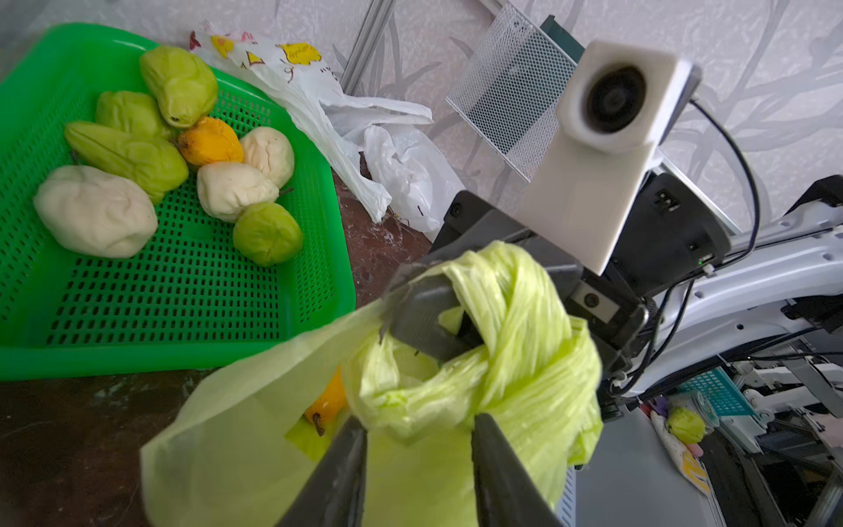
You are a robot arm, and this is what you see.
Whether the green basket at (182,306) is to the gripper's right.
No.
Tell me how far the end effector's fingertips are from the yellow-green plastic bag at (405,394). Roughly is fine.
17 millimeters.
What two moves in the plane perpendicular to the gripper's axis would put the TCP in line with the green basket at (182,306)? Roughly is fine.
Left by 235 millimeters, then down by 81 millimeters.
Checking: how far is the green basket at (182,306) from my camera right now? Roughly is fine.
292 millimeters.
